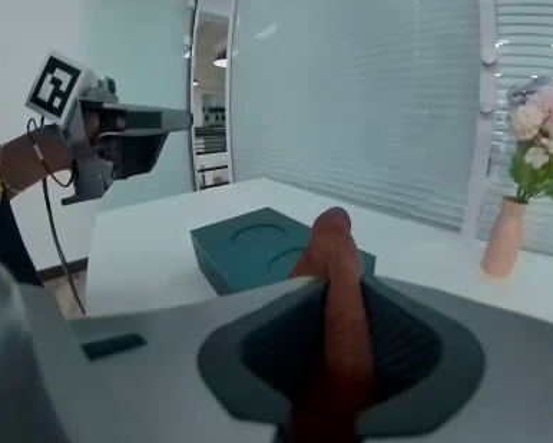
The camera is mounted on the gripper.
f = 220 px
- How far off is the point at column 532, row 201 from whoever took this picture?
- 230 millimeters
- How far off is the point at column 384, row 62 from whoever took this picture?
- 382 millimeters
- How far off is the point at column 264, row 93 from whoever took this picture?
- 820 millimeters
- How far off is the point at column 330, row 5 from whoever took this picture?
- 433 millimeters
- How far off is the point at column 235, row 141 from whoever took this picture?
- 1135 millimeters
- How far off is the point at column 486, row 296 from whoever took this picture?
- 220 millimeters
- Could you estimate how far the point at column 423, row 62 is from the camera?
- 309 millimeters
- The point at column 486, row 296 and the point at column 384, row 62: distance?
- 539 millimeters
